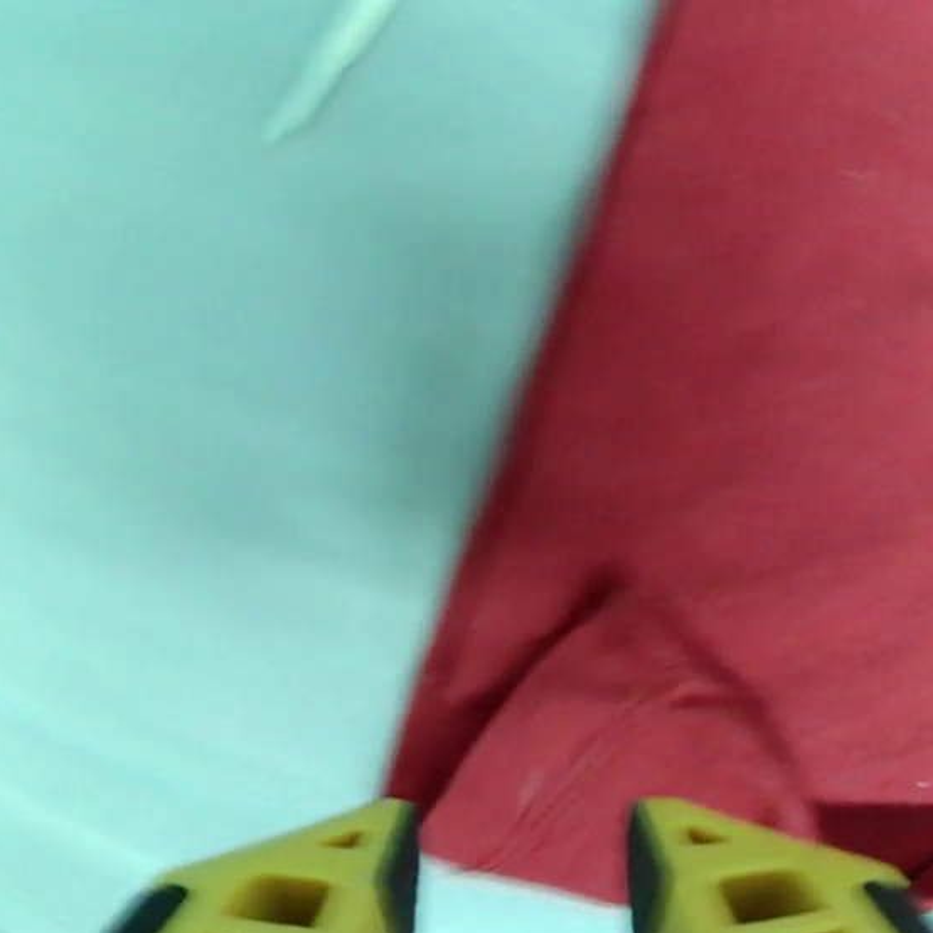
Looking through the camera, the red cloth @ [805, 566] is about fourteen centimetres away.
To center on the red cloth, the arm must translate right.
